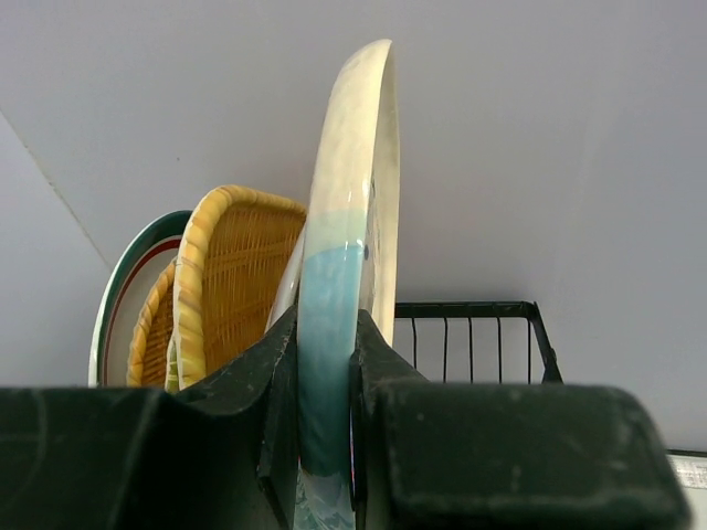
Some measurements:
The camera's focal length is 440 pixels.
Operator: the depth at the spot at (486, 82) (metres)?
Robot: 0.247m.
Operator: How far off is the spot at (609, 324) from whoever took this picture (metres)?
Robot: 0.362m.
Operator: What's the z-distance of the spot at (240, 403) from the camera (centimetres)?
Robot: 6.9cm.
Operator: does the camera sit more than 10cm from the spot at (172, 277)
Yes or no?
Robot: Yes.
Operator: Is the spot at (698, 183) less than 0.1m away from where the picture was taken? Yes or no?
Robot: No.
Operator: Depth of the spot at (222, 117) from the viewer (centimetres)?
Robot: 28.1cm.
